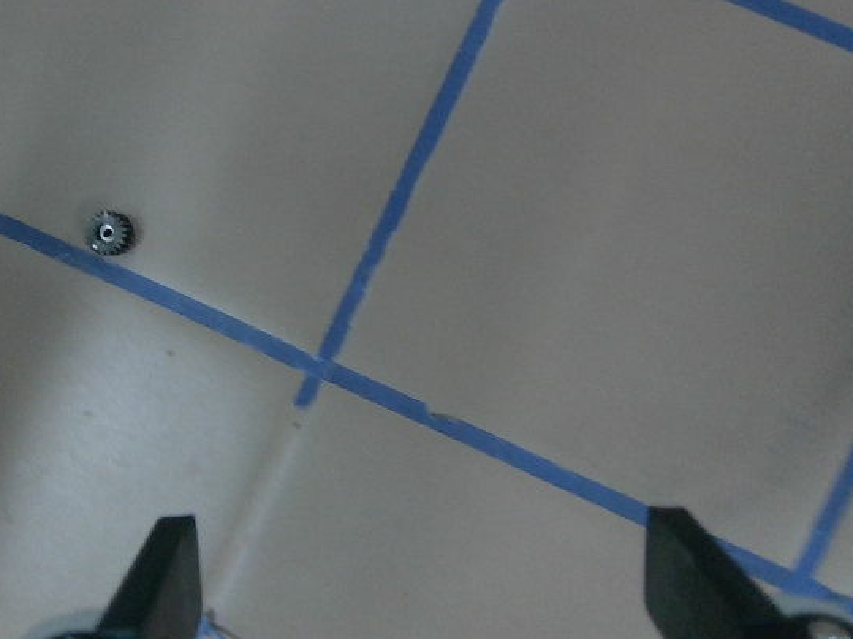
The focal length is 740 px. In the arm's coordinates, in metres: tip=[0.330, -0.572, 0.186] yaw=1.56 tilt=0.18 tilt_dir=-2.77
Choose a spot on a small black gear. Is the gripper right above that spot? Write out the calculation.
Small black gear: at (111, 228)
Going straight down, the gripper lands at: (417, 407)
Gap right in the picture ≈ -0.149 m
Gap up in the picture ≈ 0.090 m
Picture right, in the arm's axes = (cos(yaw), sin(yaw)) = (cos(1.56), sin(1.56)) = (0.011, 1.000)
Picture up, in the arm's axes = (-sin(yaw), cos(yaw)) = (-1.000, 0.011)
Move = gap right * picture right + gap up * picture up = -0.149 * (0.011, 1.000) + 0.090 * (-1.000, 0.011) = (-0.092, -0.148) m
New position = tip + move = (0.330, -0.572) + (-0.092, -0.148) = (0.238, -0.720) m
Length of the move = sqrt((-0.092)^2 + (-0.148)^2) = 0.174 m
Lined up (within 0.02 m)? 0.174 >= 0.02, so no
